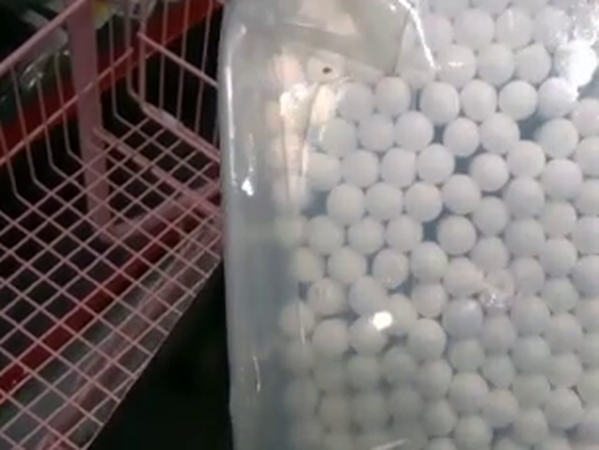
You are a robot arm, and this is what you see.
### How far is pixel x=18, y=415 from where the picture was taken? (Unit: mm)
Around 1183 mm

### How far is pixel x=65, y=287 from me, looking through this camera? (Unit: mm)
Around 1157 mm

### Which of pixel x=95, y=136 or pixel x=181, y=34 is the shorter distance from the camera?
Pixel x=95, y=136

### Is pixel x=26, y=89 nearer the camera than pixel x=30, y=340 is?
Yes

### Estimate, in the real 3D scene, the distance from pixel x=65, y=287 to pixel x=181, y=34. (Unit: mm)
Around 458 mm

### Say the depth of pixel x=38, y=368. (Unit: mm)
Around 1164 mm

### Quick check: how far is pixel x=95, y=136 from pixel x=30, y=340? (Unit: mm)
Around 487 mm

### Using depth, how far is pixel x=26, y=89 from pixel x=38, y=368? (Unit: mm)
Around 495 mm

